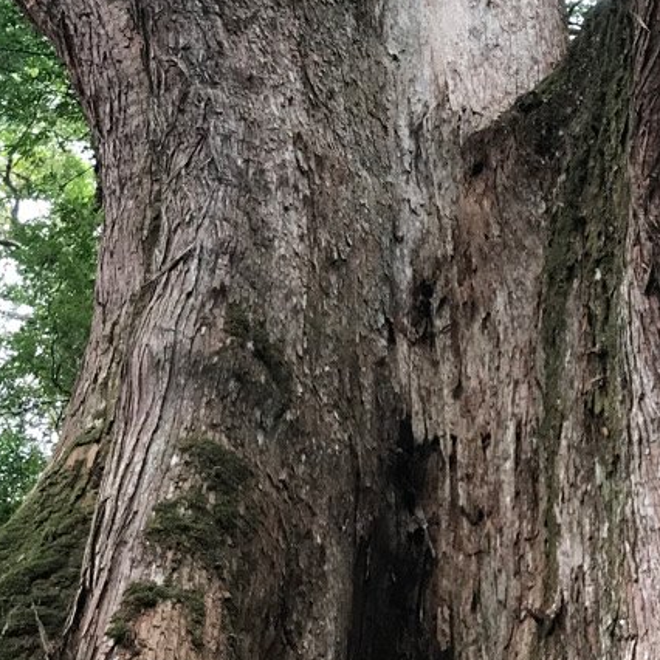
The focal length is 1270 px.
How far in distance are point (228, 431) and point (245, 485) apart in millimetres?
145

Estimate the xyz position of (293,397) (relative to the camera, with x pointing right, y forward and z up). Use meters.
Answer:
(-0.09, 3.25, -0.17)

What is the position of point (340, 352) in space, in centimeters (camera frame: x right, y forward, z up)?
(3, 344, -6)

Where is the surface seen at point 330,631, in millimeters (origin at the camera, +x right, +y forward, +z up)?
(9, 3120, -712)

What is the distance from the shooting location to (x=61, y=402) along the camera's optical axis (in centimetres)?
811

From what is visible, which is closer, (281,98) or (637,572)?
(637,572)

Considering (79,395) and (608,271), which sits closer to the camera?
(608,271)

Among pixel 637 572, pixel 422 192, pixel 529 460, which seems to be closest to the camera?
pixel 637 572

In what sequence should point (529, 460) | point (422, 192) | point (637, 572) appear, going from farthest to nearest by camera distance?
1. point (422, 192)
2. point (529, 460)
3. point (637, 572)

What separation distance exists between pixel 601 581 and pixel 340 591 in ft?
2.17

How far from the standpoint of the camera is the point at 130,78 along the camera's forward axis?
4.44 m

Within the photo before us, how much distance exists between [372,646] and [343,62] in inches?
70.5

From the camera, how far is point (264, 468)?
3097mm

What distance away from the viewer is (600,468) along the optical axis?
3041mm

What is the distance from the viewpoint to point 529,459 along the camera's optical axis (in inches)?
131

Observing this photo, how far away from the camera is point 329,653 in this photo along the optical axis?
3.09 metres

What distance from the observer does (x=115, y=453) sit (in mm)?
3179

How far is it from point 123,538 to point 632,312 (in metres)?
1.31

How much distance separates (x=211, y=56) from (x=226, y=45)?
6cm

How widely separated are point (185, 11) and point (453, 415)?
4.65 ft

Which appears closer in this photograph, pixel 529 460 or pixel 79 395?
pixel 529 460

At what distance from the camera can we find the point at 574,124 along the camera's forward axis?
3682mm

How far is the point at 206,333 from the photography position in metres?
3.22
